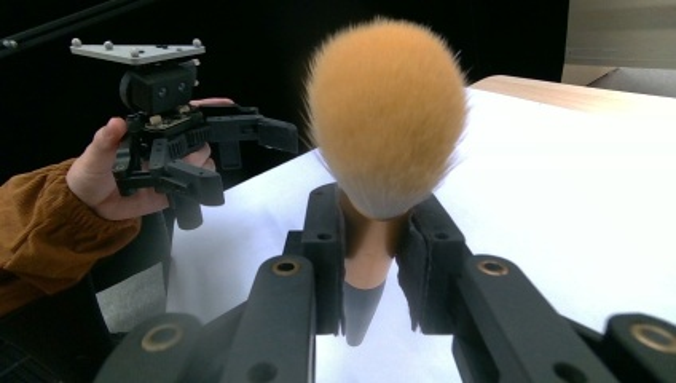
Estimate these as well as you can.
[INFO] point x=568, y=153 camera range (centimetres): 34.2
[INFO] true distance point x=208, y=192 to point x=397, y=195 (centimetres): 17.5
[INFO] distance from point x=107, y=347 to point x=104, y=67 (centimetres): 75.6
